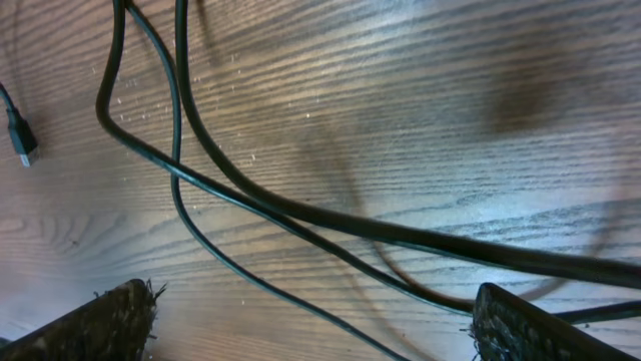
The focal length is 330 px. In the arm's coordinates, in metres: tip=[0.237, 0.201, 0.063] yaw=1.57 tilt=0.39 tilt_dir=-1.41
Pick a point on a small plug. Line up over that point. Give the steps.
Small plug: at (23, 139)
Spot straight below the gripper: (376, 185)
Offset right in the image ≈ -0.271 m
Offset up in the image ≈ -0.015 m (as if seen from straight overhead; perspective puts the point's pixel above the landing spot)
Image right, in the arm's axes = (cos(yaw), sin(yaw)) = (cos(1.57), sin(1.57)) = (0.001, 1.000)
Image up, in the arm's axes = (-sin(yaw), cos(yaw)) = (-1.000, 0.001)
Move = offset right × image right + offset up × image up = -0.271 × (0.001, 1.000) + (-0.015) × (-1.000, 0.001) = (0.015, -0.271) m
Target = tip + move = (0.237, 0.201) + (0.015, -0.271) = (0.252, -0.070) m
Distance to move = √(0.015² + (-0.271)²) = 0.271 m
Lined up to begin with (within 0.02 m)? 0.271 ≥ 0.02, so no
